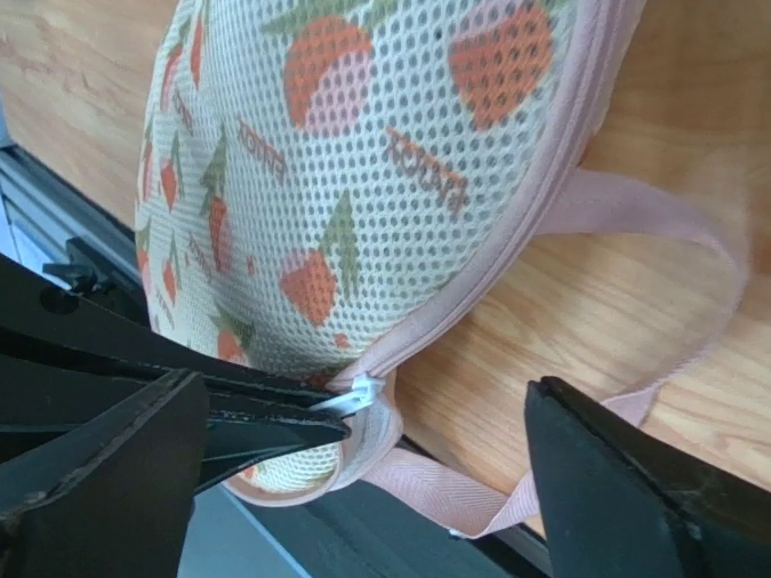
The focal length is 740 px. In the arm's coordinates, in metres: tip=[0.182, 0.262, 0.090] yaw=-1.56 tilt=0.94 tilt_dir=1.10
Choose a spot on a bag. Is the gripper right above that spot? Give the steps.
Bag: pixel (401, 27)
Where the gripper would land: (601, 272)
Error right in the image: about -0.013 m
Error up in the image: about 0.065 m
Image right, in the arm's axes = (cos(yaw), sin(yaw)) = (cos(-1.56), sin(-1.56)) = (0.011, -1.000)
Image up, in the arm's axes = (-sin(yaw), cos(yaw)) = (1.000, 0.011)
Move = error right * image right + error up * image up = -0.013 * (0.011, -1.000) + 0.065 * (1.000, 0.011) = (0.065, 0.014) m
New position = tip + move = (0.182, 0.262) + (0.065, 0.014) = (0.247, 0.276) m
Length of the move = sqrt(0.065^2 + 0.014^2) = 0.066 m
Lined up (within 0.02 m)? 0.066 >= 0.02, so no
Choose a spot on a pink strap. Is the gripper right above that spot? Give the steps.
Pink strap: pixel (609, 201)
Where the gripper would land: (601, 272)
Error right in the image: about 0.007 m
Error up in the image: about 0.025 m
Image right, in the arm's axes = (cos(yaw), sin(yaw)) = (cos(-1.56), sin(-1.56)) = (0.011, -1.000)
Image up, in the arm's axes = (-sin(yaw), cos(yaw)) = (1.000, 0.011)
Move = error right * image right + error up * image up = 0.007 * (0.011, -1.000) + 0.025 * (1.000, 0.011) = (0.025, -0.007) m
New position = tip + move = (0.182, 0.262) + (0.025, -0.007) = (0.207, 0.255) m
Length of the move = sqrt(0.025^2 + (-0.007)^2) = 0.026 m
Lined up (within 0.02 m)? 0.026 >= 0.02, so no
